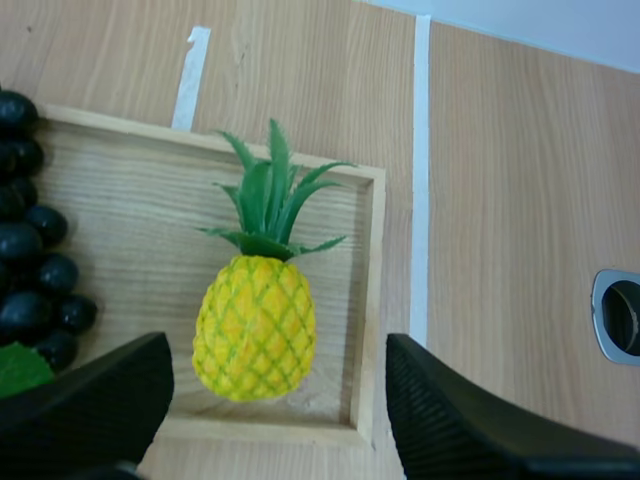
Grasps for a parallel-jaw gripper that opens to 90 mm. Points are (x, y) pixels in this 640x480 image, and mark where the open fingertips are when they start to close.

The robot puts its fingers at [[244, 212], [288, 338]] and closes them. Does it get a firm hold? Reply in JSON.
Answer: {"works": false, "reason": "too_narrow"}

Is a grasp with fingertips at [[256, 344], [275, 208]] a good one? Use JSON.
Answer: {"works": false, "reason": "too_narrow"}

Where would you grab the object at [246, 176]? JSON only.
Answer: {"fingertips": [[197, 260], [330, 286]]}

